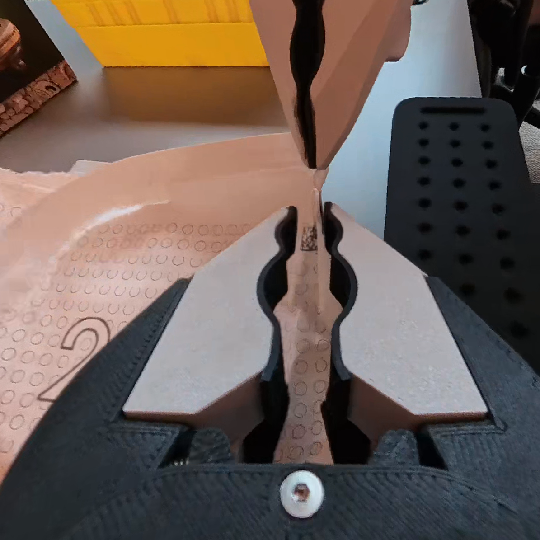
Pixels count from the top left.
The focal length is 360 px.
is the spot at <492, 506> further away than 2 centimetres from cam
True or false? Answer: true
Check whether the distance from the camera to the spot at <316, 26> exceeds 20 centimetres. True or false? Answer: false
Am I right that the spot at <22, 202> is closer to the camera than the spot at <68, 111>, or not? True or false? Answer: true
Which has the lower depth value, the spot at <182, 393> or the spot at <349, 62>? Answer: the spot at <182, 393>
depth of the spot at <164, 213>
No need to be exact. Spell it out. Answer: twenty centimetres
Measure the straight-line distance from the spot at <22, 202> to the spot at <164, 213>. No need to be exact. Spell it out. Answer: eight centimetres
Give an estimate of the distance between the spot at <316, 26> and the spot at <349, 62>. No need to be exact. Spell it out. Answer: three centimetres
